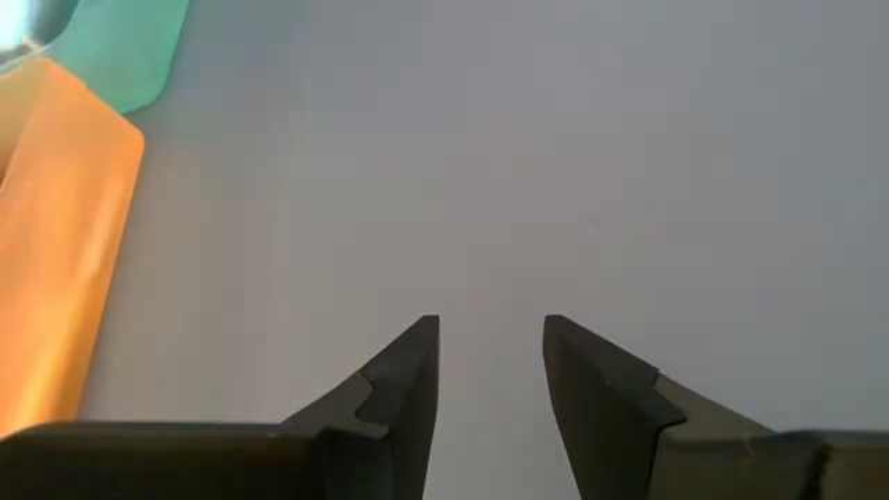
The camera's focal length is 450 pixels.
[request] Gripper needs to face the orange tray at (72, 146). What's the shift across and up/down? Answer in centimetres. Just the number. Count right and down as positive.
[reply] (-23.7, -2.5)
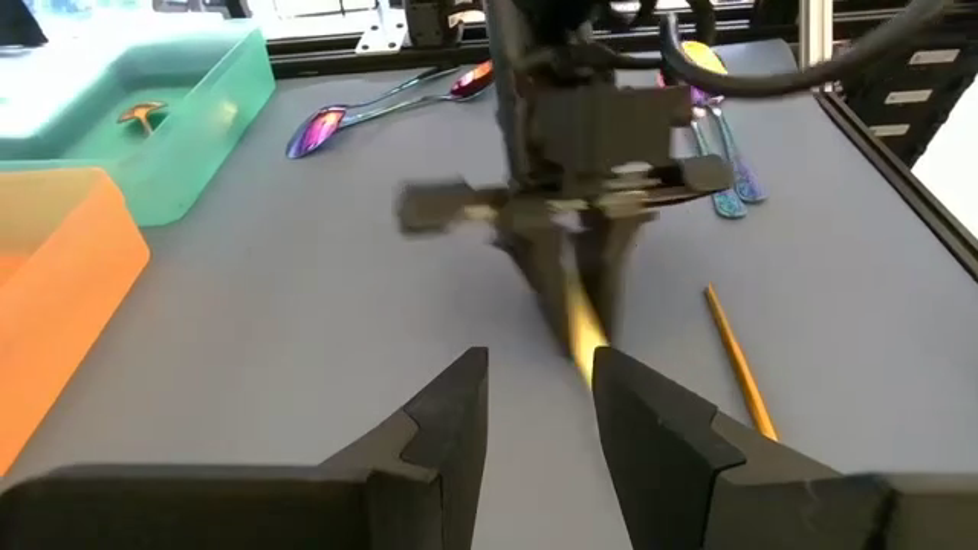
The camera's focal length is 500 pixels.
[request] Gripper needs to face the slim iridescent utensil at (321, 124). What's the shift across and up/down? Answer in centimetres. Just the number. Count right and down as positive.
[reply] (-16.6, -3.6)
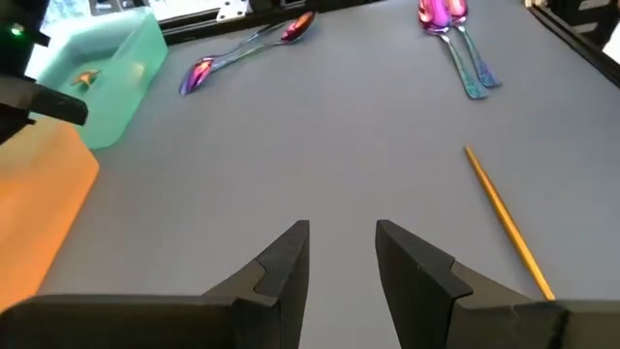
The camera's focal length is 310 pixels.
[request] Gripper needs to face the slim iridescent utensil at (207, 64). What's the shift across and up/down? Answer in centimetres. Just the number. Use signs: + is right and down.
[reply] (-15.7, -5.5)
